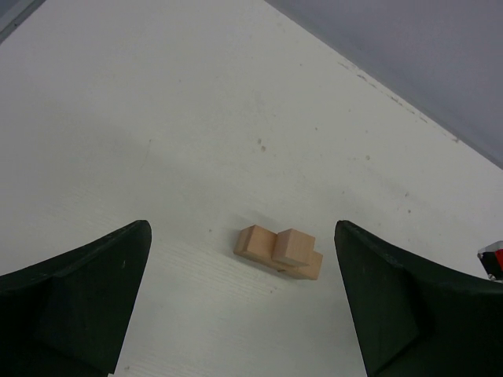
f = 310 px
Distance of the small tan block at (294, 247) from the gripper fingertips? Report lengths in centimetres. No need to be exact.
It's 17 cm.
